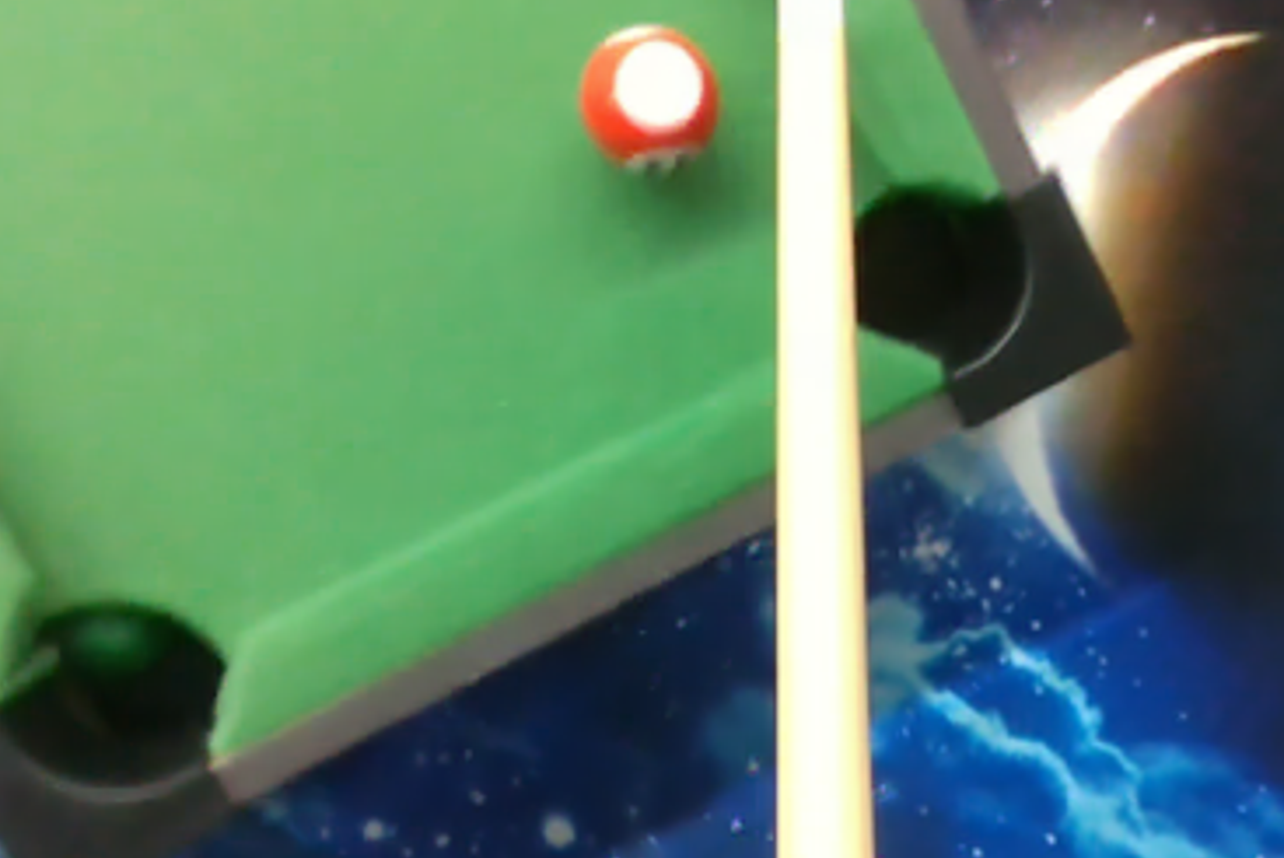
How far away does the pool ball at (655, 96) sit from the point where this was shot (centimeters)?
About 27.3 cm.
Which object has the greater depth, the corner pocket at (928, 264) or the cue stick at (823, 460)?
The corner pocket.
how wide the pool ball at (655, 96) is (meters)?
About 0.024 m.
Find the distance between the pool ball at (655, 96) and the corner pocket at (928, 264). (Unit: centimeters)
About 7.6 cm.
